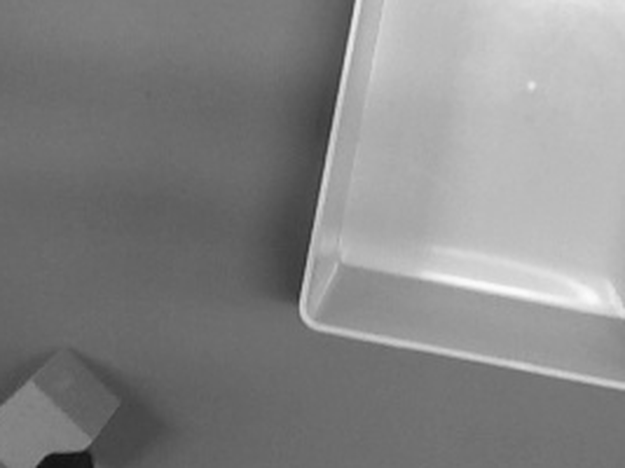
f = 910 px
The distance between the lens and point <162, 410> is 0.719 m.
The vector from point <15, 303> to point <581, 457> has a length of 0.437 m.
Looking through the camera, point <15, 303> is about 0.710 m away.
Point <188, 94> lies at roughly 0.644 m from the camera.
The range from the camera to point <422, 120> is 0.625 m.
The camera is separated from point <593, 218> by 0.626 m.
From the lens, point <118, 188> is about 0.672 m away.
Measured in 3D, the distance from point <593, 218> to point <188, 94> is 0.298 m.
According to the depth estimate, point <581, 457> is 0.682 m from the camera.
